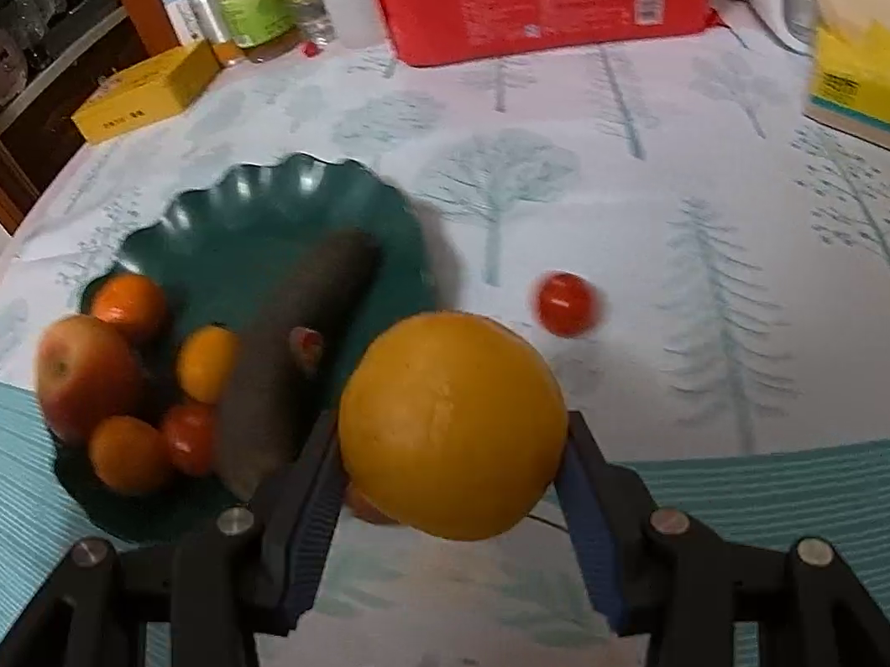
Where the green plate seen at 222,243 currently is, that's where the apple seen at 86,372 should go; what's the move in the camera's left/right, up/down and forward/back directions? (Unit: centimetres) 2.4 cm right, 6.8 cm up, 11.2 cm forward
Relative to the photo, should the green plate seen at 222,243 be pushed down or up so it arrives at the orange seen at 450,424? Down
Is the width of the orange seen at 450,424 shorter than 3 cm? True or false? False
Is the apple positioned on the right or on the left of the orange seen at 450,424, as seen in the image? Left
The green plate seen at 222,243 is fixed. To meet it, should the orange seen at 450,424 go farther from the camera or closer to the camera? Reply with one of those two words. Farther
